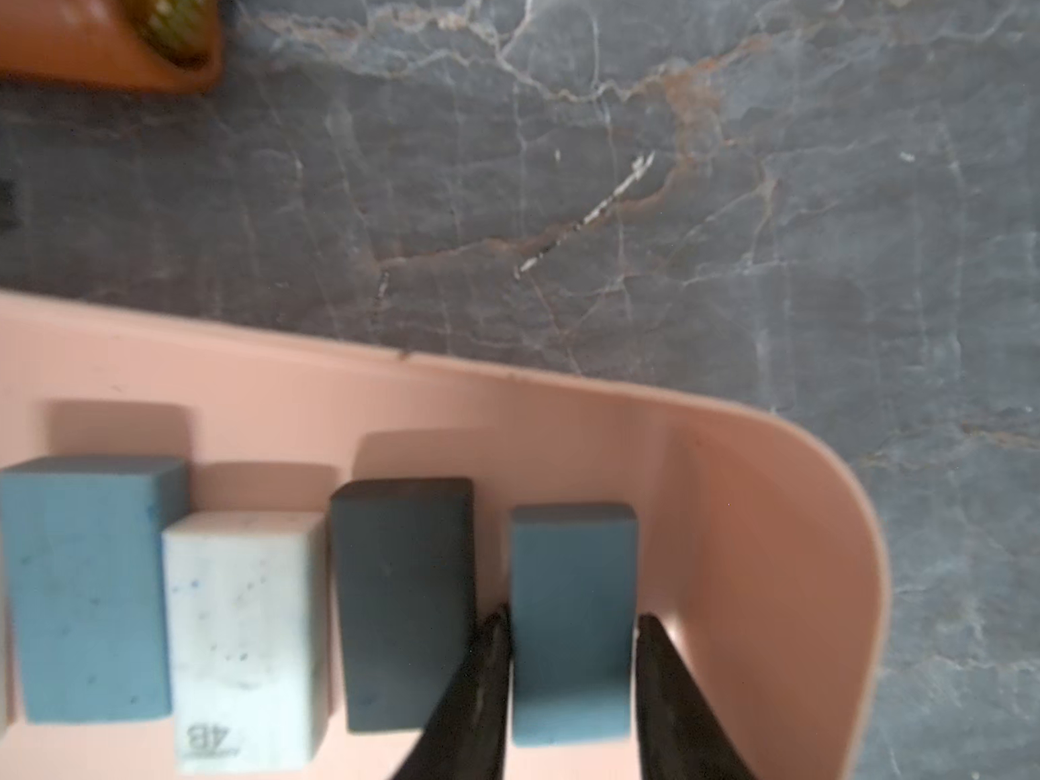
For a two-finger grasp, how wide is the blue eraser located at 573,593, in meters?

Approximately 0.024 meters

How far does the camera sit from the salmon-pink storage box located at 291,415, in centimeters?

Approximately 9.0 centimeters

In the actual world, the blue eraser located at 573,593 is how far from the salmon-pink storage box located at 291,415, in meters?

Approximately 0.065 meters

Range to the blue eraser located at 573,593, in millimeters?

Approximately 88 millimeters

